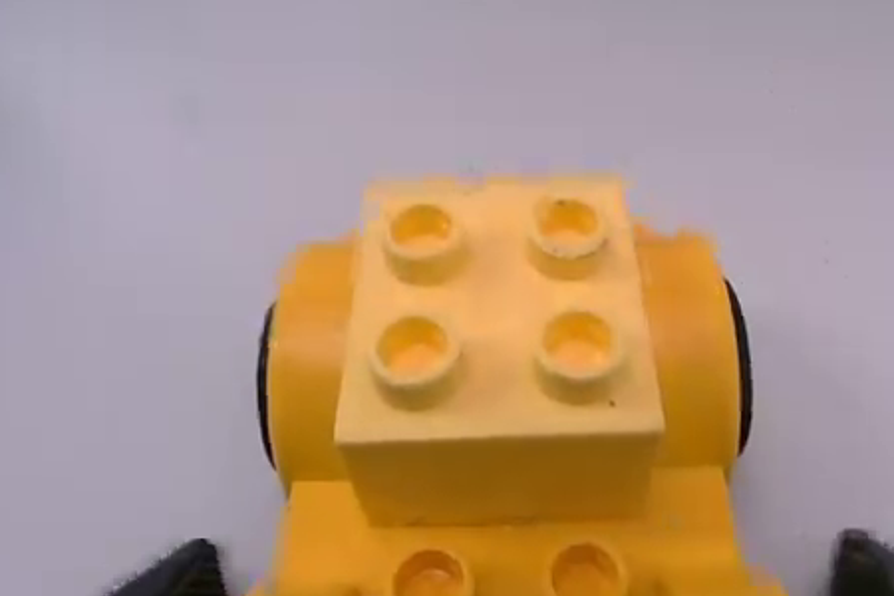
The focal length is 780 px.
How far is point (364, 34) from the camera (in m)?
0.19
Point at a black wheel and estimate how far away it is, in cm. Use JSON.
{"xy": [745, 422], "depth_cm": 9.6}
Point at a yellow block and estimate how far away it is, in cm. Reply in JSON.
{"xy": [499, 398], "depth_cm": 7.4}
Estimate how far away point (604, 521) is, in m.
0.08
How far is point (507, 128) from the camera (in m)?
0.17
